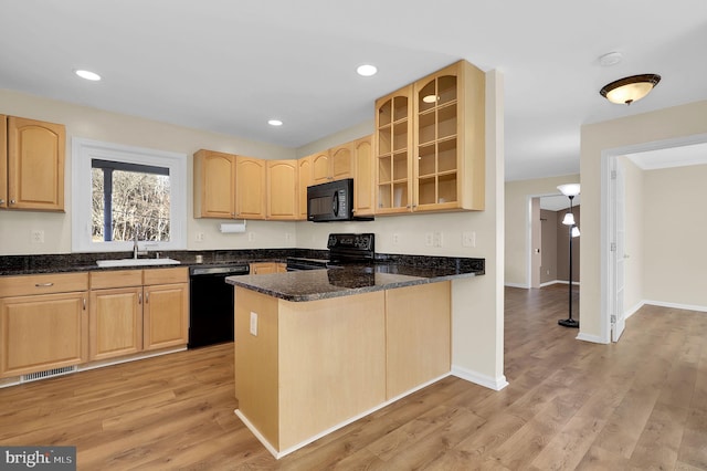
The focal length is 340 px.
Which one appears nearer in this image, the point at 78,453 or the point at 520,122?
the point at 78,453

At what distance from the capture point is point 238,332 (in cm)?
216

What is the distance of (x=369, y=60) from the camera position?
2439mm

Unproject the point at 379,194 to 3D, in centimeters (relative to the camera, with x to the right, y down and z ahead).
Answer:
(23, -37, 305)

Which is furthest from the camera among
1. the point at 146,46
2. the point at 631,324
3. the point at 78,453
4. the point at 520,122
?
the point at 631,324

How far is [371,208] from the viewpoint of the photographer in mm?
3197

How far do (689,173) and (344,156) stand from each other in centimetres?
549

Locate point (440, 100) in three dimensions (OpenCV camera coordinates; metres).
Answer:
(0.69, -1.08, 2.71)

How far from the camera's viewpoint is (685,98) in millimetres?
3033

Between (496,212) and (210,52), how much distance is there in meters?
2.32

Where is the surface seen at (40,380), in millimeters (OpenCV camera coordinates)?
(-2470, 1146, 2684)

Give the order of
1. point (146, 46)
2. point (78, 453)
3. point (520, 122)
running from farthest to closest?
point (520, 122), point (146, 46), point (78, 453)

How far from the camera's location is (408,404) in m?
2.30

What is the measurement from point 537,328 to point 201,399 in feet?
12.4

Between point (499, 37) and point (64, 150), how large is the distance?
3600 millimetres

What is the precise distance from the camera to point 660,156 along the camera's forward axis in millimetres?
4867

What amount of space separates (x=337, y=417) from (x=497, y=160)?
2.06m

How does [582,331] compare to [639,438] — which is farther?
[582,331]

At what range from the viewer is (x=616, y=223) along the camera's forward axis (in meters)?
3.72

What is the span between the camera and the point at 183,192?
390 centimetres

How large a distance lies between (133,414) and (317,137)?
133 inches

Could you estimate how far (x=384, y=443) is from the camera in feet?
6.11

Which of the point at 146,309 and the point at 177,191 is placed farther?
the point at 177,191
